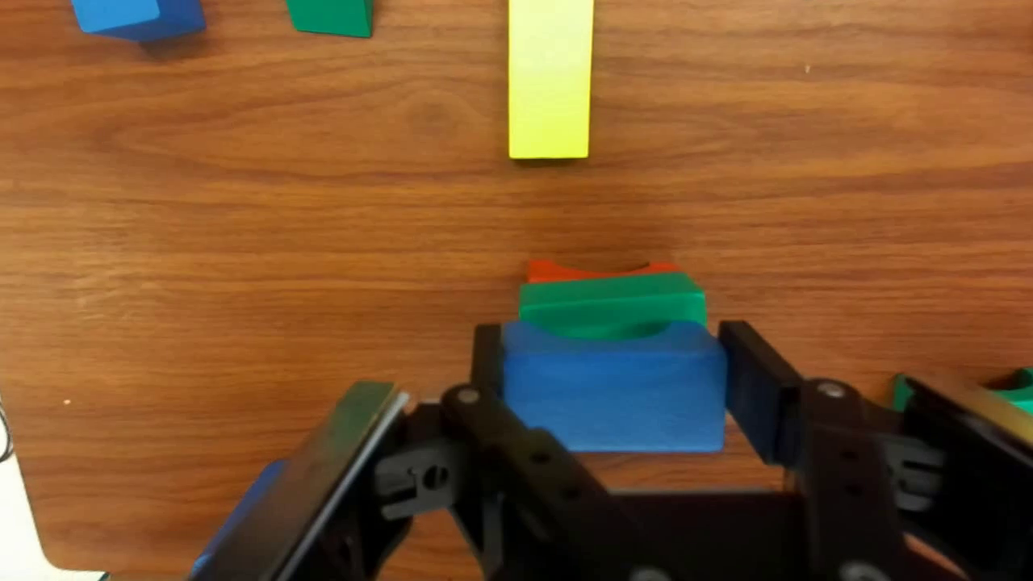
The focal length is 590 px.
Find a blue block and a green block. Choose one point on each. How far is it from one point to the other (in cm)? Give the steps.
Blue block: pixel (625, 396), depth ≈ 15.8 cm
Green block: pixel (622, 307), depth ≈ 17.8 cm
Offset across the image ≈ 2.3 cm
Depth offset = 17.8 - 15.8 = 2.0 cm
Straight-line distance = √(offset across the image² + depth offset²) = √(2.3² + 2.0²) = 3.0 cm
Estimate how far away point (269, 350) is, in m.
0.271
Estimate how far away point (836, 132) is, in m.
0.232
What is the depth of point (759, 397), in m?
0.140
